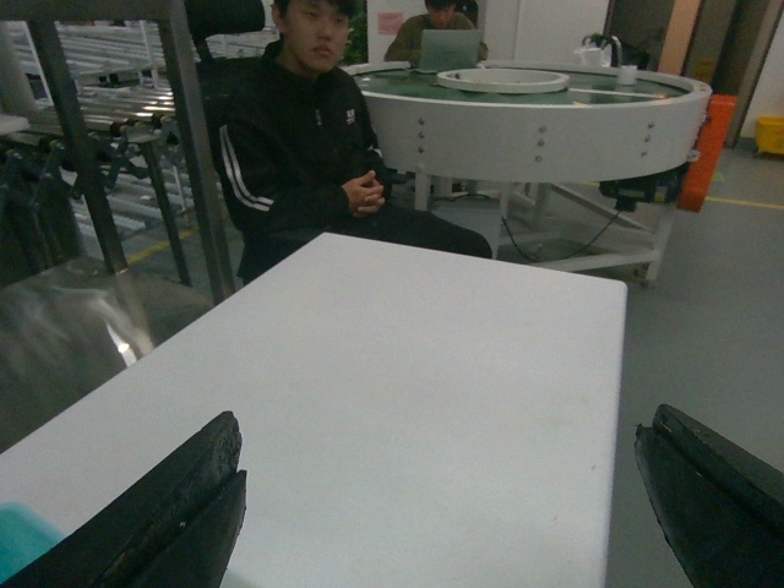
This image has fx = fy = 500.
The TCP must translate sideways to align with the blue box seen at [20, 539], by 21.4 centimetres to the left.
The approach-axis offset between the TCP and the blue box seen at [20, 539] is 9.3 centimetres.
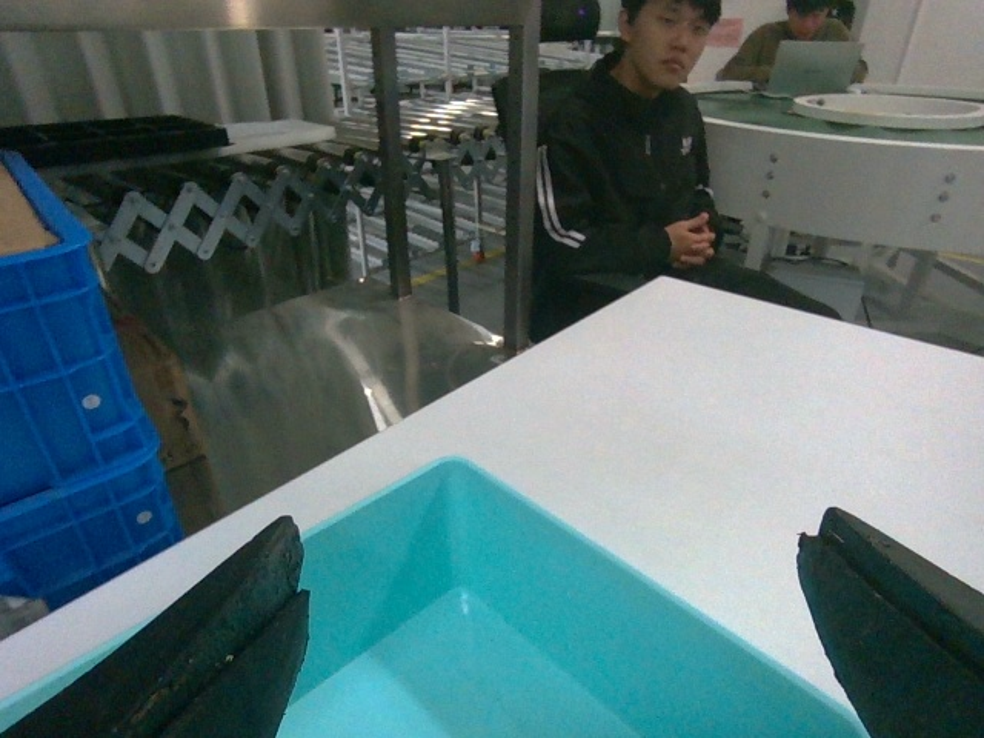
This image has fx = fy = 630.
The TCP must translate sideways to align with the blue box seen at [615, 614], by 4.6 centimetres to the right.
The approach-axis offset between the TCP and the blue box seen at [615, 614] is 12.9 centimetres.
